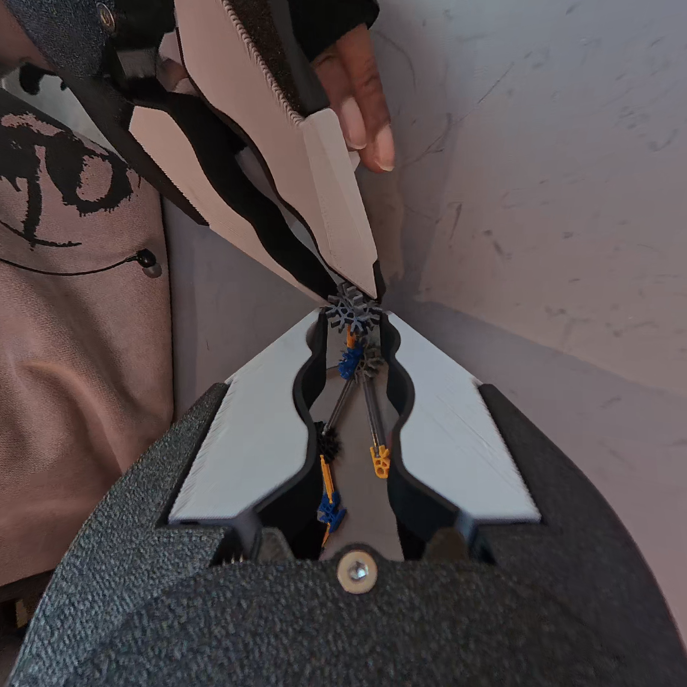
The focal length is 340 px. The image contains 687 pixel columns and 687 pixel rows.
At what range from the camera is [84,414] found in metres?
0.25

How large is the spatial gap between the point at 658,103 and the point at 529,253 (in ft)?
0.17

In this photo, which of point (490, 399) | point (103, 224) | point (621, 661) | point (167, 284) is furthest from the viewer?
point (167, 284)

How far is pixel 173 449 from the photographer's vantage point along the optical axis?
0.252ft

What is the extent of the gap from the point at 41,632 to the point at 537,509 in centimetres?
8.1

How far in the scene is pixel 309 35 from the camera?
10.8 centimetres

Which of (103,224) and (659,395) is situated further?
(103,224)

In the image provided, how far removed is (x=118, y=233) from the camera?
266 mm

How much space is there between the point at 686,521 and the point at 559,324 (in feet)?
0.22

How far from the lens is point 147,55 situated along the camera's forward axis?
0.12 m

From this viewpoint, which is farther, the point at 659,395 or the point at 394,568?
the point at 659,395

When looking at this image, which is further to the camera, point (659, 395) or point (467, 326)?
point (467, 326)

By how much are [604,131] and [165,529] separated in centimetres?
15.7

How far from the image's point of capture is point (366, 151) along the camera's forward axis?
132mm

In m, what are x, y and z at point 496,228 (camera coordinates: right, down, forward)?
(0.058, -0.043, 0.128)

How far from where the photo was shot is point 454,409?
0.281 ft

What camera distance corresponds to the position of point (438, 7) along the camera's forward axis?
142mm

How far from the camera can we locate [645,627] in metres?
0.05

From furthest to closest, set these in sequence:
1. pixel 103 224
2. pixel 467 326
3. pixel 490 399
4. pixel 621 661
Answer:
pixel 103 224, pixel 467 326, pixel 490 399, pixel 621 661

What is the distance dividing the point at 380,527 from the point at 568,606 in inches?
5.03

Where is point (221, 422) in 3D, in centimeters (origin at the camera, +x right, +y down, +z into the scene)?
(-2.9, 1.9, 8.4)

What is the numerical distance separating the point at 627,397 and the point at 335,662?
111 mm

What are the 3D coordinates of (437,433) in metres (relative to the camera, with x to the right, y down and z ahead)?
(0.022, 0.021, 0.079)
